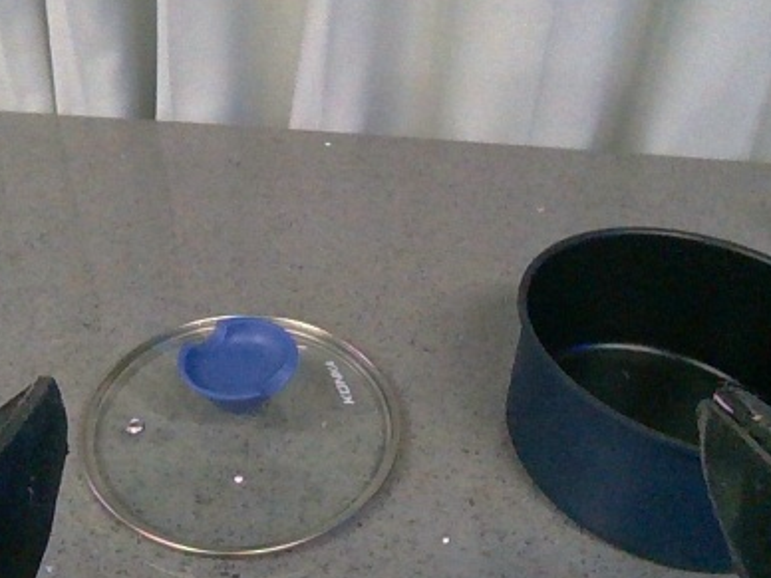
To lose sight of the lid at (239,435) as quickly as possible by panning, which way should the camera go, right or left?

Right

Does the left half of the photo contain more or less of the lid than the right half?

More

